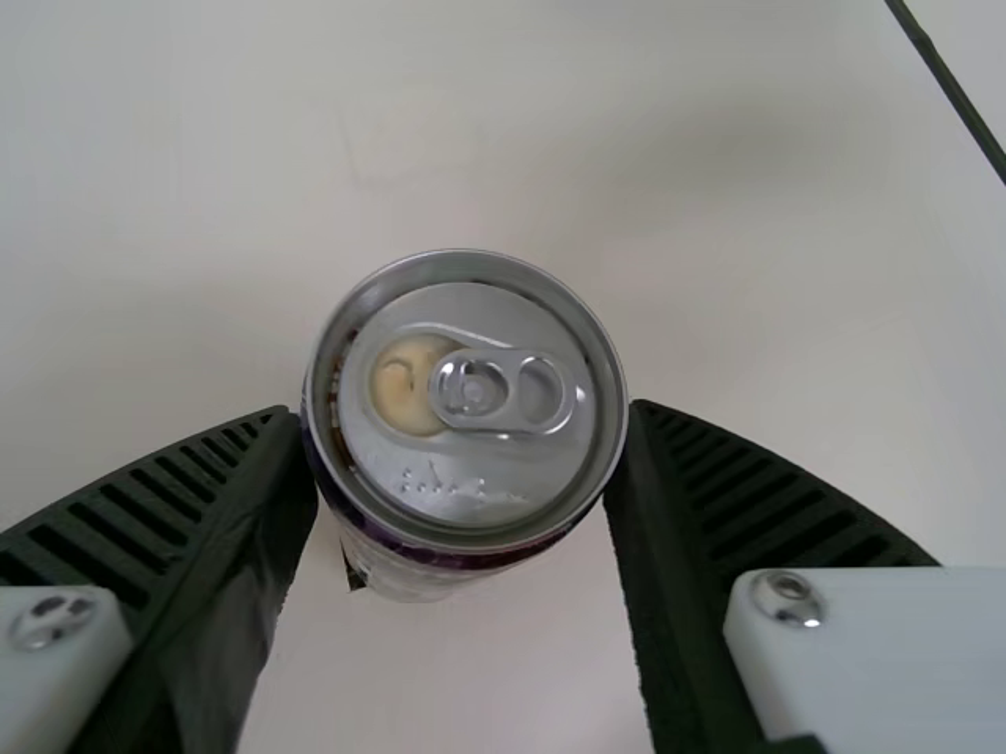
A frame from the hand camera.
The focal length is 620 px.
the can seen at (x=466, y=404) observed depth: 10.6 cm.
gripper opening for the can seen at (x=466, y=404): 5.8 cm.
